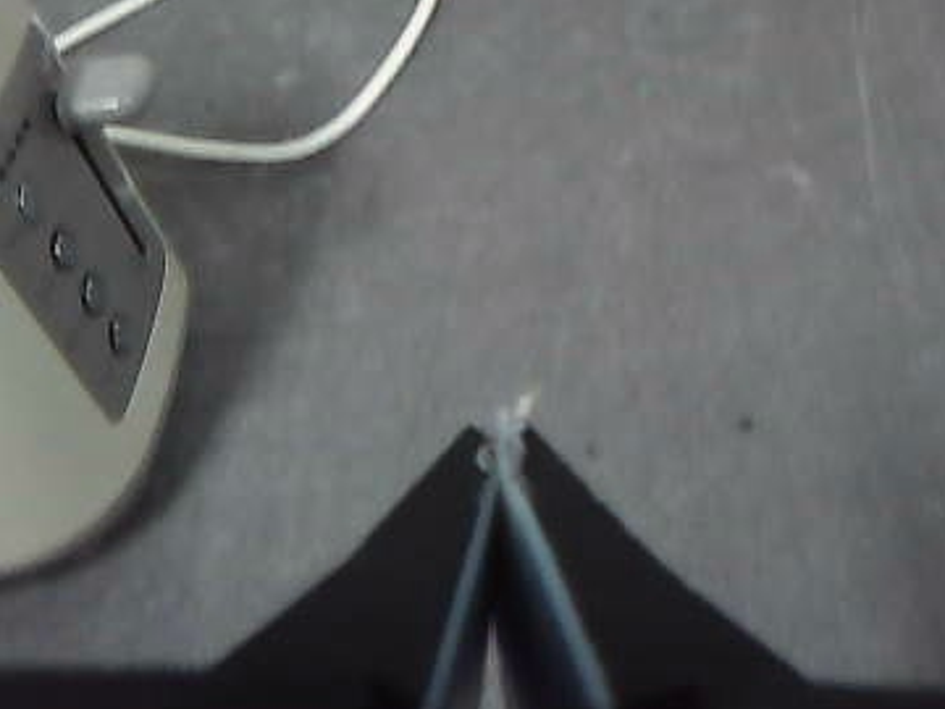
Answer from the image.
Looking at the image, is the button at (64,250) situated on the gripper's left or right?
left
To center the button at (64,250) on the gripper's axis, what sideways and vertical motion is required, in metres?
0.140 metres left and 0.069 metres down
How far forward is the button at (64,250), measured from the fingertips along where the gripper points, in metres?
about 0.222 metres
